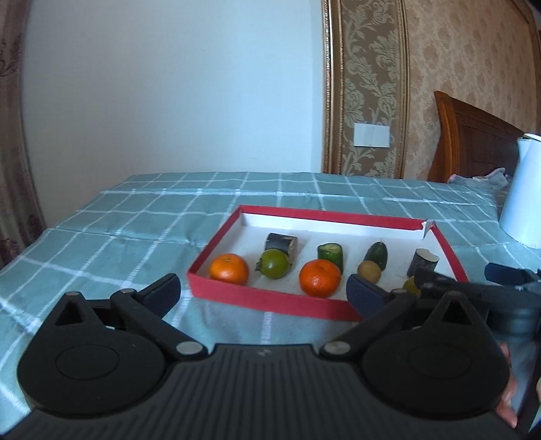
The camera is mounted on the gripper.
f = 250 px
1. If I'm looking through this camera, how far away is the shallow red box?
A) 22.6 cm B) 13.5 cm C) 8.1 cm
A) 22.6 cm
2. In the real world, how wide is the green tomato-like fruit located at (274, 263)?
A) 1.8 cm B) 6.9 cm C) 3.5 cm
C) 3.5 cm
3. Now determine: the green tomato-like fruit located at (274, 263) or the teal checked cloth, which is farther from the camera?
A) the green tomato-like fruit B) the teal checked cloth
B) the teal checked cloth
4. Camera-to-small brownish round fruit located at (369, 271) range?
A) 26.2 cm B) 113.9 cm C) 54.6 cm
A) 26.2 cm
